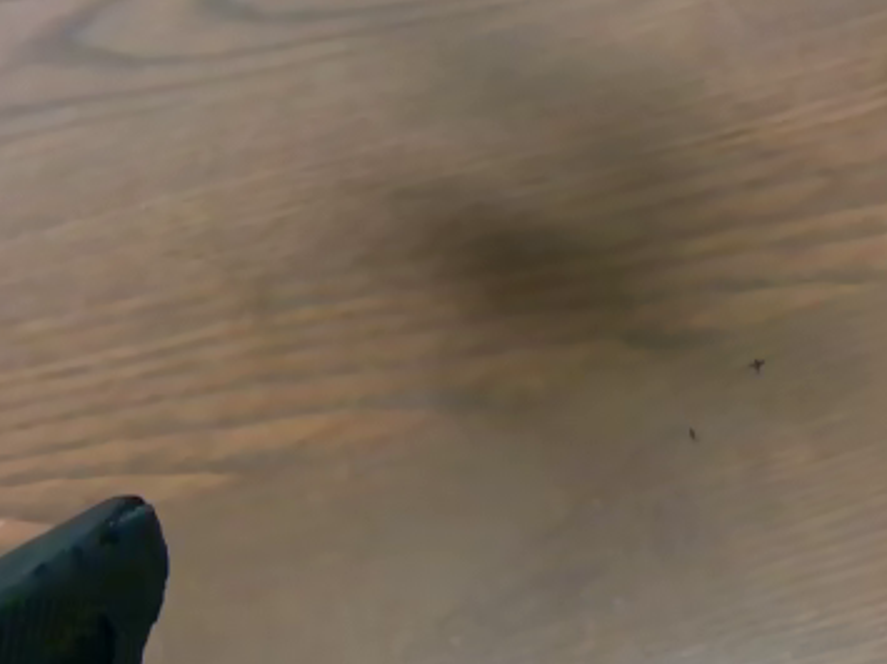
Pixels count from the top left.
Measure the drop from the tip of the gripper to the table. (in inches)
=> 8.7 inches
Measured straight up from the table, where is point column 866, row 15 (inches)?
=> 0.0 inches
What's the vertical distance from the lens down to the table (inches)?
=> 12.7 inches
